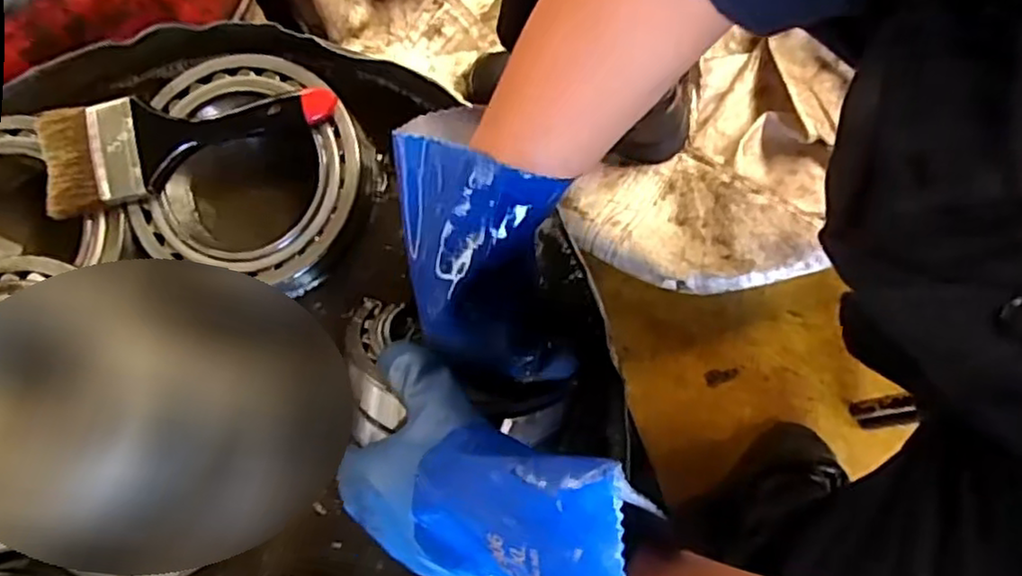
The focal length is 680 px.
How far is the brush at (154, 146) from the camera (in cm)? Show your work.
Edge pixels: (45, 165), (334, 114)
True span parallel to the image plane ≈ 19.8 cm
Apparent span = sqrt((334 - 45)^2 + (165 - 114)^2) = 293 px
Distance from the camera = focal length * true span / apparent span = 680 * 19.8 / 293 = 46.0 cm
